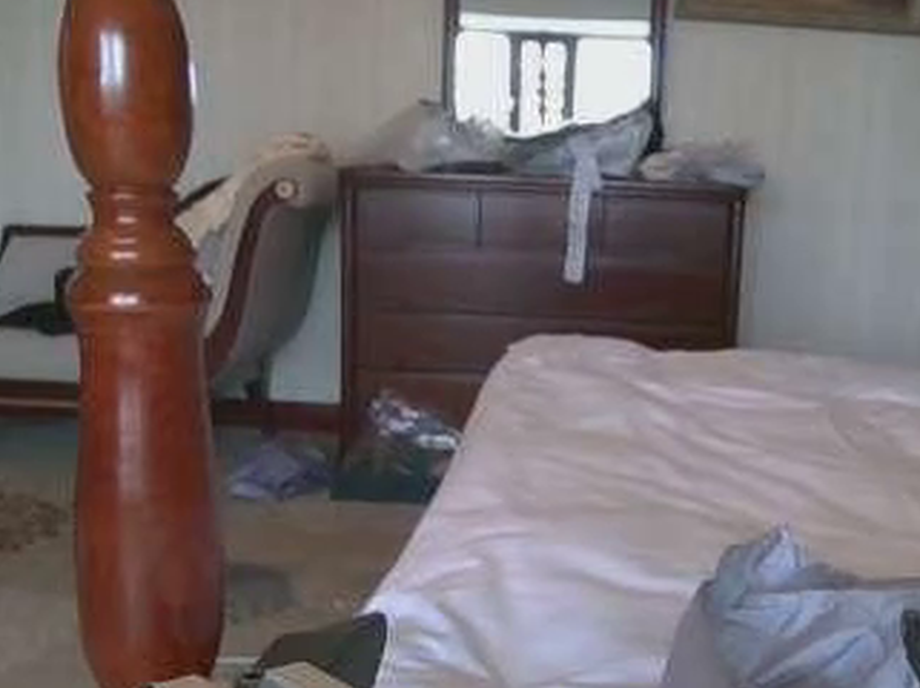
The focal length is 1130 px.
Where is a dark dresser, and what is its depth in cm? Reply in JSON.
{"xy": [451, 259], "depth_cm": 329.0}
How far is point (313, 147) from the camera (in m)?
3.16
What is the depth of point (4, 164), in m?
3.75
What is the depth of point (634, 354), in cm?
179.9
